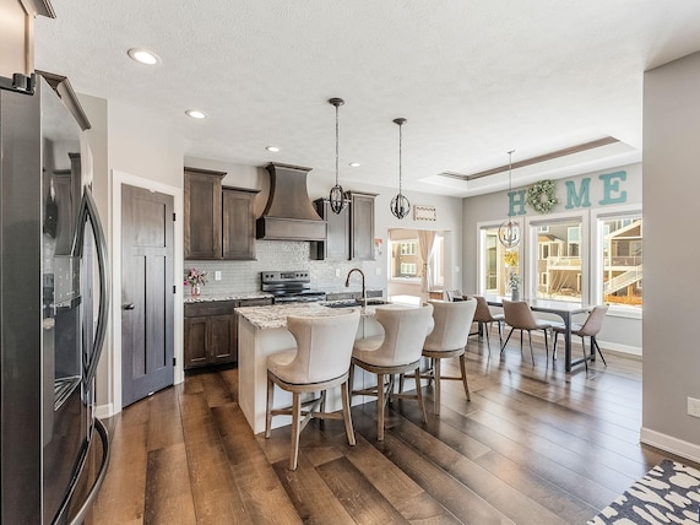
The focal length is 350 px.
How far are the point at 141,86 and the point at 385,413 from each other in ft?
11.2

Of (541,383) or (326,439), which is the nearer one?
(326,439)

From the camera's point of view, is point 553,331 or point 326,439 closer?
point 326,439

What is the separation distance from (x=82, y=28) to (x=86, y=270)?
1969 millimetres

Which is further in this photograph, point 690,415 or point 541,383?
point 541,383

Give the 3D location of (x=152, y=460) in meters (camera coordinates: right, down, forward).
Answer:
(-1.33, 1.34, 2.39)

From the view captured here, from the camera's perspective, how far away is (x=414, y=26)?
6.91ft

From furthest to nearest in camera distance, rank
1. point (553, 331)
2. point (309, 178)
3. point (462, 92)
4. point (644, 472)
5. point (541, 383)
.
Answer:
point (309, 178)
point (553, 331)
point (541, 383)
point (462, 92)
point (644, 472)

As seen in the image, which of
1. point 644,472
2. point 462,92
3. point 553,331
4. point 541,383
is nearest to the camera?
point 644,472

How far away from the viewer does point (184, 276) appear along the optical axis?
4564 mm

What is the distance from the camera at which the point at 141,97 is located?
3046 mm

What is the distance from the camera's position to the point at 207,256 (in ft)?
14.6

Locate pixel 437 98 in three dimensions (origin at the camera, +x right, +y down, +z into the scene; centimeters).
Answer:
(77, -145, 304)

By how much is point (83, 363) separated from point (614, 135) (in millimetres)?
4939

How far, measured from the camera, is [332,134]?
3.93 meters

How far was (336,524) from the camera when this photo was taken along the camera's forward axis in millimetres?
1797

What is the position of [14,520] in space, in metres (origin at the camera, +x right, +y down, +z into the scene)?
(-0.67, 0.51, 0.71)

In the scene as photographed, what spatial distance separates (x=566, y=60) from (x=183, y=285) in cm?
427

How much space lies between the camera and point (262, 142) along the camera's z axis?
421 cm

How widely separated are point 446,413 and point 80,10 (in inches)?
149

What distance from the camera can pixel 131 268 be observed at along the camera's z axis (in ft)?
10.8

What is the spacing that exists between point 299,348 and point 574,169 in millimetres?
5155

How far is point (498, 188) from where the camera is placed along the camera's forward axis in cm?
654
